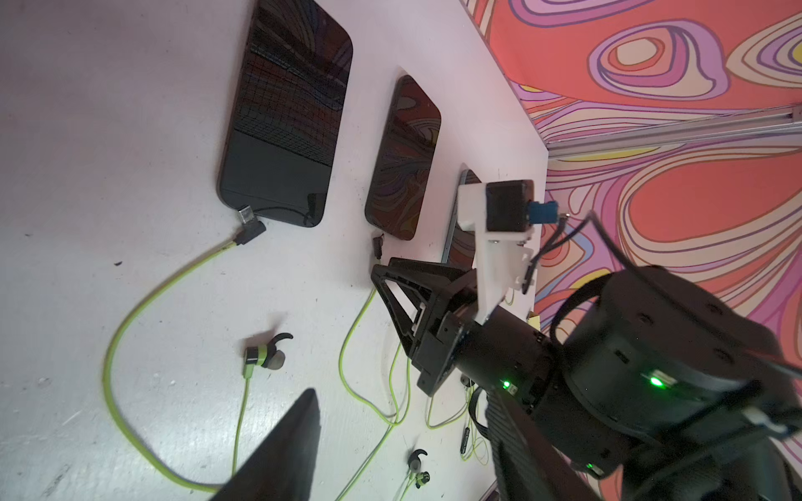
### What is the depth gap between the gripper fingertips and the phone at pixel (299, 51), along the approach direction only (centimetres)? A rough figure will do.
I'd say 17cm.

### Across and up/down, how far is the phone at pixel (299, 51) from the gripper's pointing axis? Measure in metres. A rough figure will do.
Go 0.07m left and 0.11m up.

